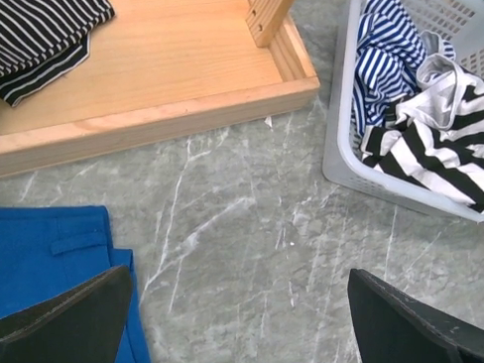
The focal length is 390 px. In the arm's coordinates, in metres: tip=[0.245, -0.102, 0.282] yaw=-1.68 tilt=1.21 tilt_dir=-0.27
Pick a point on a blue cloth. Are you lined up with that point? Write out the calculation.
Blue cloth: at (5, 259)
Where the gripper would land if it went straight down: (144, 318)
Gap right in the picture ≈ -0.125 m
Gap up in the picture ≈ 0.042 m
Picture right, in the arm's axes = (cos(yaw), sin(yaw)) = (cos(-1.68), sin(-1.68)) = (-0.109, -0.994)
Picture up, in the arm's axes = (-sin(yaw), cos(yaw)) = (0.994, -0.109)
Move = gap right × picture right + gap up × picture up = -0.125 × (-0.109, -0.994) + 0.042 × (0.994, -0.109) = (0.055, 0.120) m
Target = tip + move = (0.245, -0.102) + (0.055, 0.120) = (0.300, 0.018) m
Distance to move = √(0.055² + 0.120²) = 0.132 m
Lined up (within 0.02 m)? 0.132 ≥ 0.02, so no
